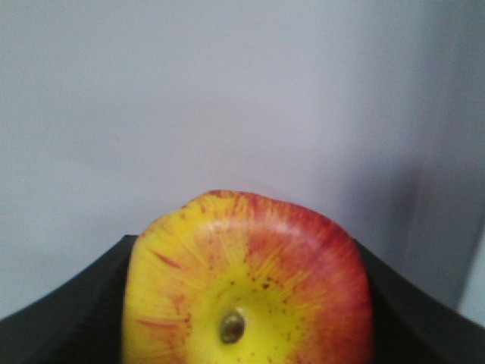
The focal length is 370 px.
Prompt: how far is the apple located at 250,283 away from the gripper tips
(Unit: inches) Leave out the unit.
Response: 1.1

